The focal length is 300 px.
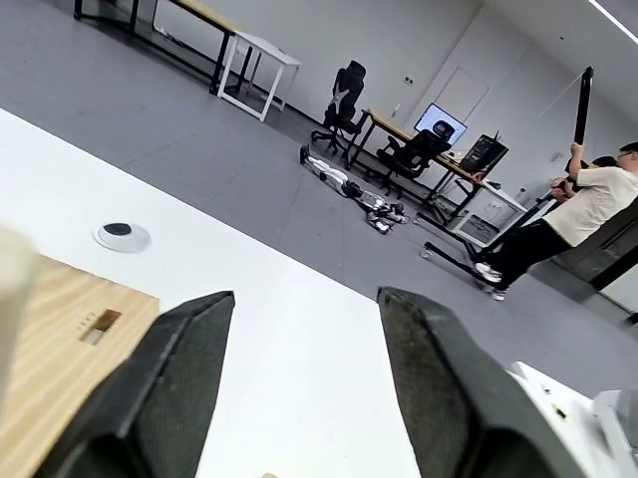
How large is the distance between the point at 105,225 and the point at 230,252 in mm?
144

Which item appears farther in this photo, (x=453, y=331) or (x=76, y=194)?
(x=76, y=194)

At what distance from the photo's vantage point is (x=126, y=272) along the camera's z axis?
317 millimetres

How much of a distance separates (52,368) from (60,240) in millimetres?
169

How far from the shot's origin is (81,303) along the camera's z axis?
24.6 centimetres

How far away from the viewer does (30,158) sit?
0.367 m

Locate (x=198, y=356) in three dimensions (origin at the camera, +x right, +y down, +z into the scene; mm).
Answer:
(-29, 23, 75)

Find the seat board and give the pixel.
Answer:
[55,334]

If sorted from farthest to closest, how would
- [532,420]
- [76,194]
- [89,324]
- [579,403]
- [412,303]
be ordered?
[579,403]
[76,194]
[89,324]
[412,303]
[532,420]

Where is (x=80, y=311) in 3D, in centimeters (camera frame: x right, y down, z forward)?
(-18.7, 3.9, 24.0)

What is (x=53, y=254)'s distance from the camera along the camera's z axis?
292 mm

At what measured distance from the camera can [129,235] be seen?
0.356 meters

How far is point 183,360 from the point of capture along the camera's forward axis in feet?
0.218

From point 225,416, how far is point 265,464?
50 mm

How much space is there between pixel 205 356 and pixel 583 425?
659 mm

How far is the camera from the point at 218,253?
0.400m

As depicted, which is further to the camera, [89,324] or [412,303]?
[89,324]

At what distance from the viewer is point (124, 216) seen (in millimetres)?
372
